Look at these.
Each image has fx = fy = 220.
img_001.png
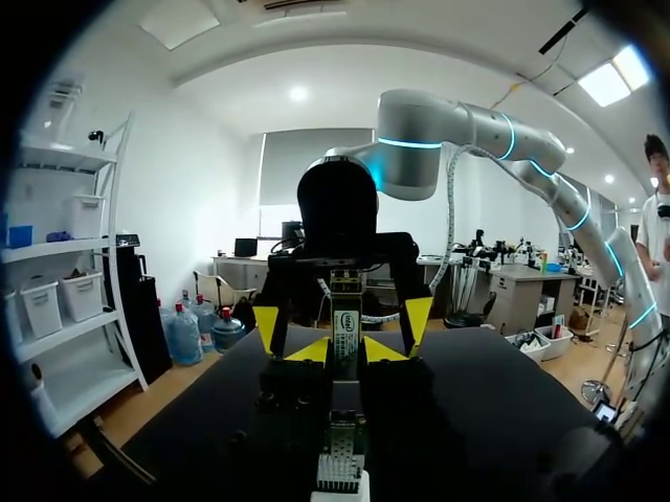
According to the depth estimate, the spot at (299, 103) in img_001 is 2.1 m from the camera.
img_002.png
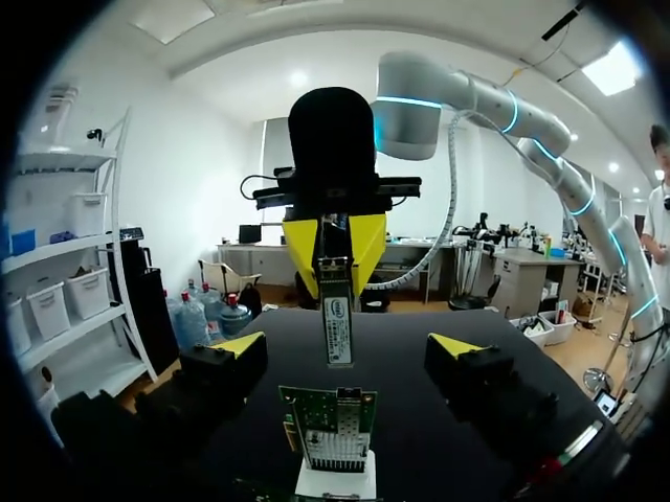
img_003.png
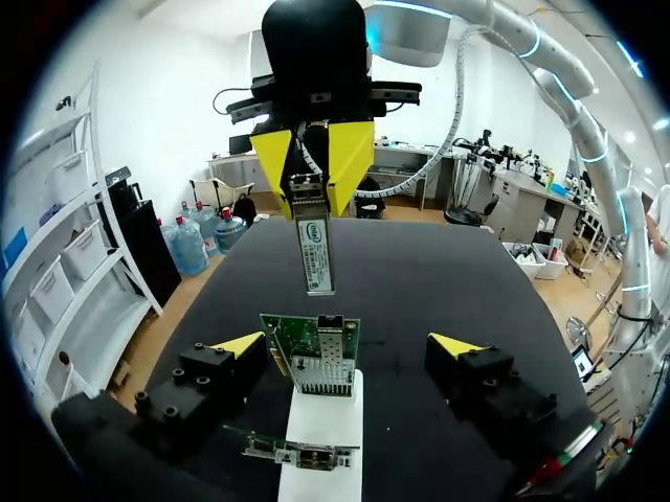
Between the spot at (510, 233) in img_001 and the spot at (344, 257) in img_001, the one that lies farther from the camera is the spot at (510, 233) in img_001.
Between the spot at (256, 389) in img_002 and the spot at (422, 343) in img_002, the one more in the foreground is the spot at (256, 389) in img_002.
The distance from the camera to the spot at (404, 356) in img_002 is 0.4 m.
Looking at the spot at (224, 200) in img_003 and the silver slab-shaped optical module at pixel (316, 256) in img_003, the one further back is the spot at (224, 200) in img_003.
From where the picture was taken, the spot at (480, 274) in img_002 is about 2.0 m away.
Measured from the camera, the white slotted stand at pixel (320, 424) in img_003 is 0.2 m away.
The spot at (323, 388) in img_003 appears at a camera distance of 0.2 m.
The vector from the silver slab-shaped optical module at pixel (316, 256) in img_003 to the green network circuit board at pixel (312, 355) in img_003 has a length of 0.1 m.
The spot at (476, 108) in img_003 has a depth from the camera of 2.0 m.
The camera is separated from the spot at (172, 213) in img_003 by 1.7 m.
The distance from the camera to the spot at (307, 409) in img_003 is 0.2 m.
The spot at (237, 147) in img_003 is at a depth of 2.1 m.
